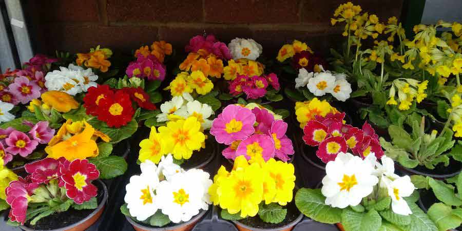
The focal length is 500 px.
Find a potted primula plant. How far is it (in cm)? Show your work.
Pixel: (252, 134)
Endpoints: (213, 121), (292, 145)
Size in the image = √((292 - 213)² + (145 - 121)²) = 83 px
Actual size ≈ 11.3 cm
Distance = focal length · actual size / size in the image = 500 · 11.3 / 83 = 68.1 cm
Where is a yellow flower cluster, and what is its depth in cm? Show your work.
Pixel: (252, 185)
Endpoints: (209, 193), (294, 177)
Size in the image = √((294 - 209)² + (193 - 177)²) = 86 px
Actual size ≈ 10.5 cm
Distance = focal length · actual size / size in the image = 500 · 10.5 / 86 = 61.0 cm
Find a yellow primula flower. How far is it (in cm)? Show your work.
Pixel: (183, 136)
Endpoints: (167, 122), (198, 149)
Size in the image = √((198 - 167)² + (149 - 122)²) = 41 px
Actual size ≈ 5.8 cm
Distance = focal length · actual size / size in the image = 500 · 5.8 / 41 = 70.7 cm
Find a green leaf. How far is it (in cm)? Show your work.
Pixel: (316, 206)
Endpoints: (296, 193), (340, 221)
Size in the image = √((340 - 296)² + (221 - 193)²) = 52 px
Actual size ≈ 6.5 cm
Distance = focal length · actual size / size in the image = 500 · 6.5 / 52 = 62.5 cm
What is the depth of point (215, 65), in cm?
94.6
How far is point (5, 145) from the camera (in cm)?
72.8
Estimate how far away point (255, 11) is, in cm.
106.0
